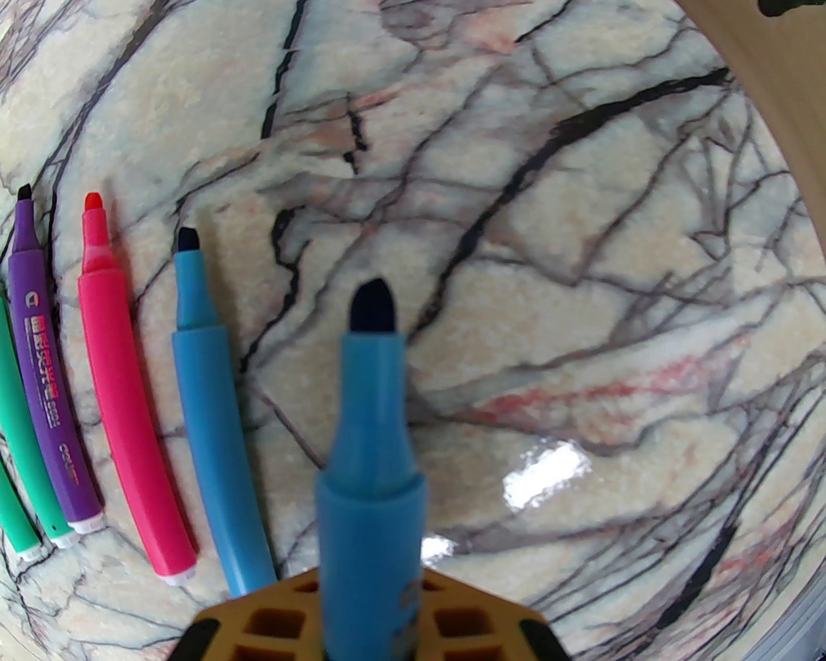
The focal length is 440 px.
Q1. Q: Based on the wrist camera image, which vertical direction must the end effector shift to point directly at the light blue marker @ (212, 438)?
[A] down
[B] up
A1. B

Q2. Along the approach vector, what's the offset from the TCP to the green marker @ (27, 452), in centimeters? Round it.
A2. 2 centimetres.

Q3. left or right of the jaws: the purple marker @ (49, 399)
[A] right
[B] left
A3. B

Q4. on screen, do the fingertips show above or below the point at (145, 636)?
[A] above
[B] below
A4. A

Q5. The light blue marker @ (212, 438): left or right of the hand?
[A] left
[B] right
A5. A

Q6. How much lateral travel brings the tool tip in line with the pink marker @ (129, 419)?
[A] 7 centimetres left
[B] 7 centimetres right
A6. A

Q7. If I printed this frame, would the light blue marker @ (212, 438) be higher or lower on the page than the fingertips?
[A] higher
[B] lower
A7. A

